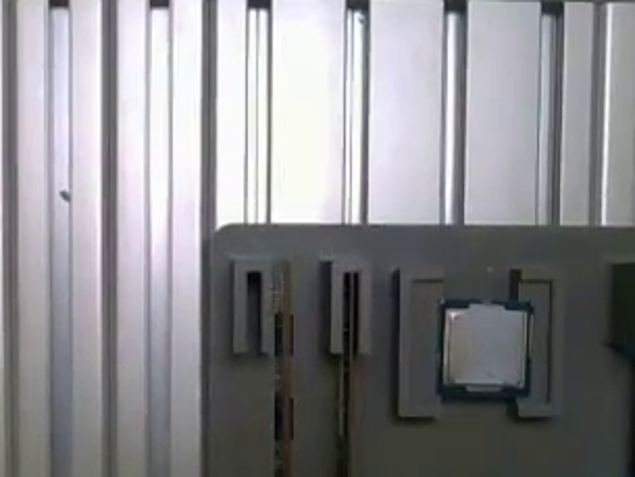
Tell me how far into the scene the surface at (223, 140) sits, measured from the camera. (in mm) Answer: About 333 mm.
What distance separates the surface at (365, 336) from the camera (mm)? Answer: It's roughly 303 mm from the lens.
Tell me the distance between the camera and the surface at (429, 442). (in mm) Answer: I'd say 328 mm.
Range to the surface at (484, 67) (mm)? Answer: That's 349 mm.
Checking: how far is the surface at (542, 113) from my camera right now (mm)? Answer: Somewhere near 352 mm.
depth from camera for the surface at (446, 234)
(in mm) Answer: About 334 mm from the camera.
